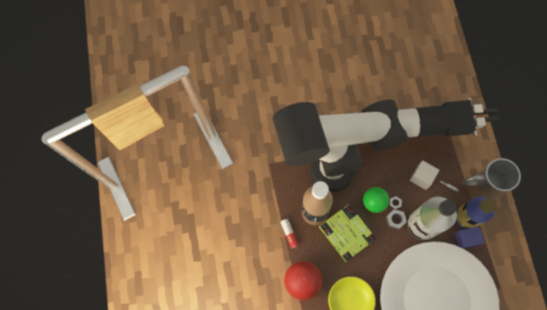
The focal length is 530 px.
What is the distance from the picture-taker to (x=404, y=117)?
1136 millimetres

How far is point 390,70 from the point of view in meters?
1.309

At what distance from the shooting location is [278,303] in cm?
115.5

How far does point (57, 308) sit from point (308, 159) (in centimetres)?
140.2

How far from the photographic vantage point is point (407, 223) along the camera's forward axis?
1185 millimetres

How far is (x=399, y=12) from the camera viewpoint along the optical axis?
53.36 inches

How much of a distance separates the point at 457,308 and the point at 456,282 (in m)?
0.053

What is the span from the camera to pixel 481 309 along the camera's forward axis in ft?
3.695

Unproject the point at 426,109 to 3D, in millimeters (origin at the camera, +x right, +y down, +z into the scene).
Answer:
(332, -99, 1144)

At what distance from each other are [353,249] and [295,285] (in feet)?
0.520

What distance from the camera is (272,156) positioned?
1254 mm

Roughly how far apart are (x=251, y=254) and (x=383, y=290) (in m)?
0.300

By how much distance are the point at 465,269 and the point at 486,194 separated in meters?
0.174

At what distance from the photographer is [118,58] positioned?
52.87 inches

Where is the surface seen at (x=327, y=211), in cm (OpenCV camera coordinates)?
(11.2, 11.6, 108.5)

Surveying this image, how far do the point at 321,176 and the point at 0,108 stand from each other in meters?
1.557

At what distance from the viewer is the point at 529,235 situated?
6.305 ft

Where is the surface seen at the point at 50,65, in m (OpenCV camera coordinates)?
(-0.926, -0.371, 2.186)
